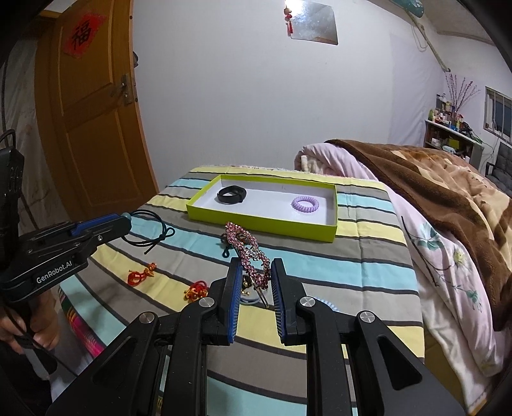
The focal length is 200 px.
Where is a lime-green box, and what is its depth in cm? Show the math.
Pixel: (265, 210)
Edges: (197, 192), (337, 214)
Size in pixels = √((337 − 197)² + (214 − 192)²) = 142 px
True size ≈ 29.2 cm
Depth = focal length × true size / size in pixels = 200 × 29.2 / 142 = 41.1 cm
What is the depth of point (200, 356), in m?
0.048
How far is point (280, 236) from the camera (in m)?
0.324
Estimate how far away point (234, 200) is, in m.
0.412
